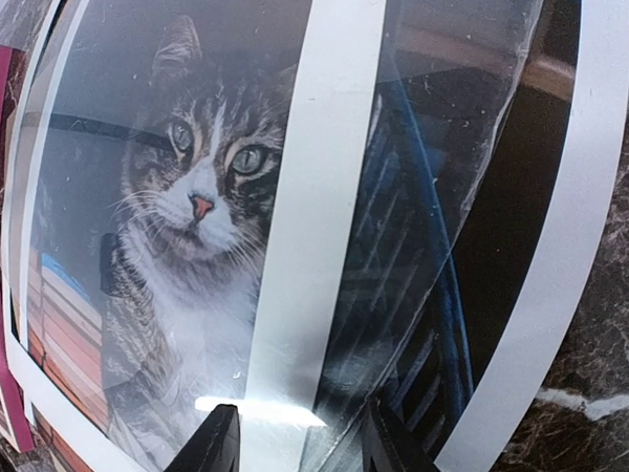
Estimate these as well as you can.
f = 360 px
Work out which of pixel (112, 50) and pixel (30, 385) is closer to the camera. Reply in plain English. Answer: That's pixel (112, 50).
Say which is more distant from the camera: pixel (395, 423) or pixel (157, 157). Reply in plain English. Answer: That's pixel (157, 157).
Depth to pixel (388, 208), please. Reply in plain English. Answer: It's 9.6 centimetres away.
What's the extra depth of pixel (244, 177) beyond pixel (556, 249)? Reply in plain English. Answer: by 3.8 centimetres
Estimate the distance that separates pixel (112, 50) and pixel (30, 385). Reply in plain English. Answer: It comes to 27.1 centimetres.
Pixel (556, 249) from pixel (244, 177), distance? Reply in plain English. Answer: It comes to 9.4 centimetres.
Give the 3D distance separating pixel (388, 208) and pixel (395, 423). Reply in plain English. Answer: Around 5.6 centimetres.
